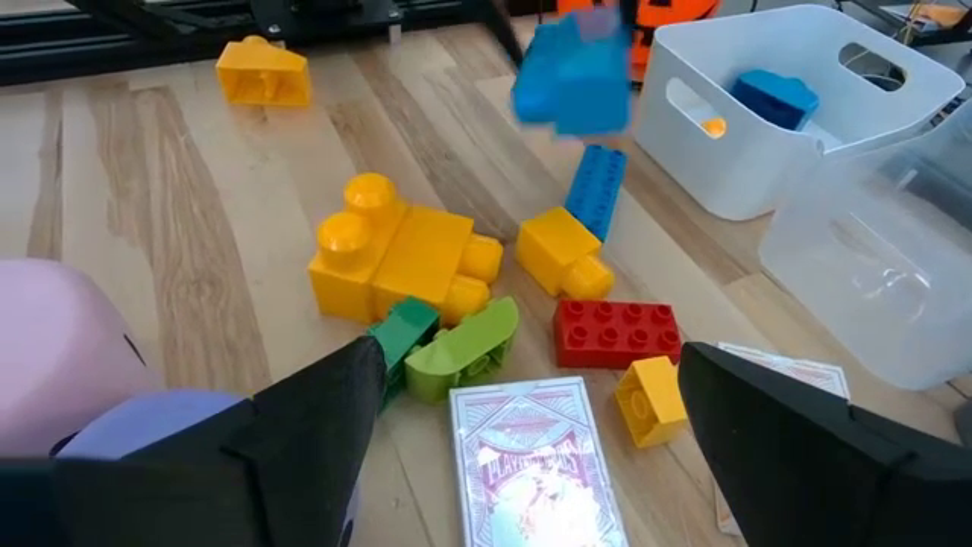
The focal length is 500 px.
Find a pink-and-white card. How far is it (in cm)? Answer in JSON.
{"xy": [532, 458], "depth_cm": 21.6}
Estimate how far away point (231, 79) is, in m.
0.374
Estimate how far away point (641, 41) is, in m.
0.448
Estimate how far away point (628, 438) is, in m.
0.245
